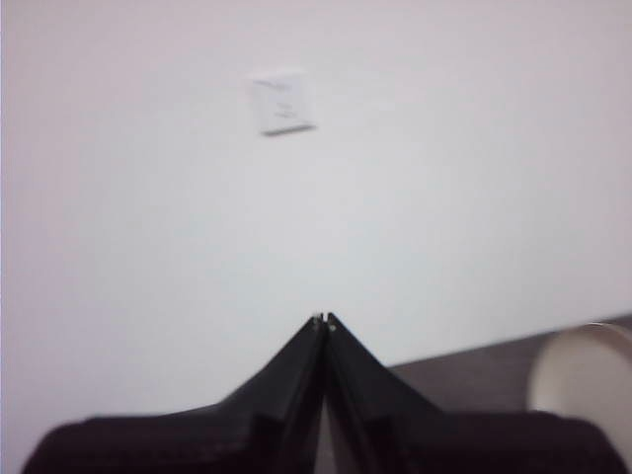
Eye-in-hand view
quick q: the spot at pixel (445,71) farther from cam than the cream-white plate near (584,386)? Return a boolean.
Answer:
true
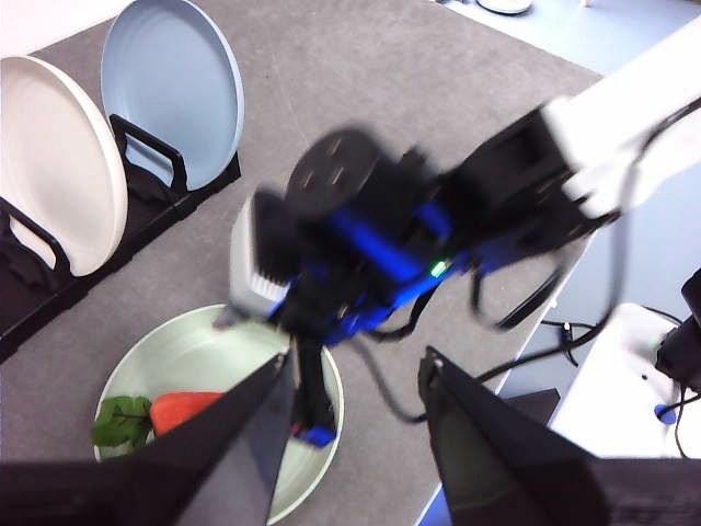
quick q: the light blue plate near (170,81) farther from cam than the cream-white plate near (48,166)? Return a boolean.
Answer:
true
